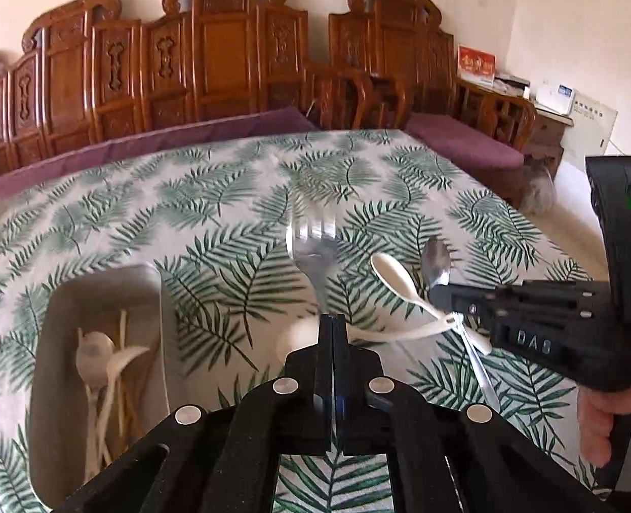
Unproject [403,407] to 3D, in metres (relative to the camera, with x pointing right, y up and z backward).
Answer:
(0.022, -0.039, -0.072)

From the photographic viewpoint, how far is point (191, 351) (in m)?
0.247

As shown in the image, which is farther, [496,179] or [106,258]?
[496,179]

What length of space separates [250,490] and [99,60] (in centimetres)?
142.8

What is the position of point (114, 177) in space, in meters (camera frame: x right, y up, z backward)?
(-0.387, 0.147, -0.493)

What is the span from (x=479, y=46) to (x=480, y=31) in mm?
102

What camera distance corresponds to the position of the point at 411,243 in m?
0.377

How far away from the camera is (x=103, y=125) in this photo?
0.962 m

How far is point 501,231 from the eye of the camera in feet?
1.340

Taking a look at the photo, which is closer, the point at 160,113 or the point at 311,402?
the point at 311,402

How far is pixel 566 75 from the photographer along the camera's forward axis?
107.8cm

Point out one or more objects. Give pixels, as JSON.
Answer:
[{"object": "metal fork", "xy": [314, 246]}, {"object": "grey utensil bin", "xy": [49, 358]}]

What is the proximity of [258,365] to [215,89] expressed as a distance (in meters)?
1.164

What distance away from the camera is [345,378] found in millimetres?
88

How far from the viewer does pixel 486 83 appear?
134.4cm

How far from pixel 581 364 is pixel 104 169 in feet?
2.405

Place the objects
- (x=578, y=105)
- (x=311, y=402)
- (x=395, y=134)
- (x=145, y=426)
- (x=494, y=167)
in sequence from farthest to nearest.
(x=578, y=105)
(x=494, y=167)
(x=395, y=134)
(x=145, y=426)
(x=311, y=402)

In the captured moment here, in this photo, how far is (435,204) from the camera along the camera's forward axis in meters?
0.454
